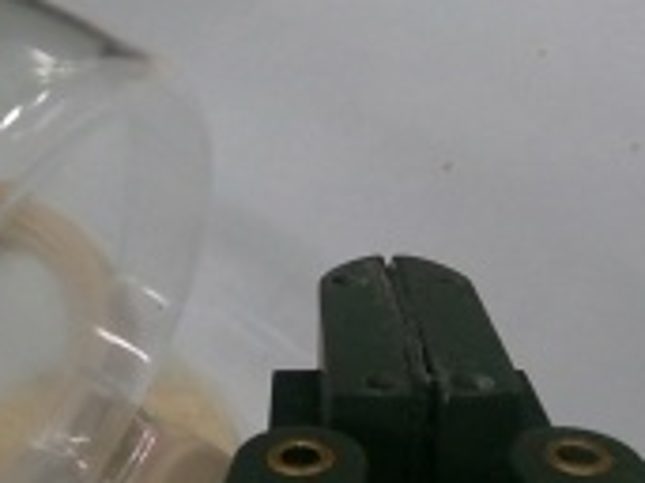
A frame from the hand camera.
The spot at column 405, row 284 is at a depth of 111 mm.
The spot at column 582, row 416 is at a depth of 215 mm.
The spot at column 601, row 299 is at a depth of 233 mm.
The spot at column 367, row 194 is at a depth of 272 mm.
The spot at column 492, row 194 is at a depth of 261 mm.
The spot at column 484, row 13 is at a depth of 305 mm.
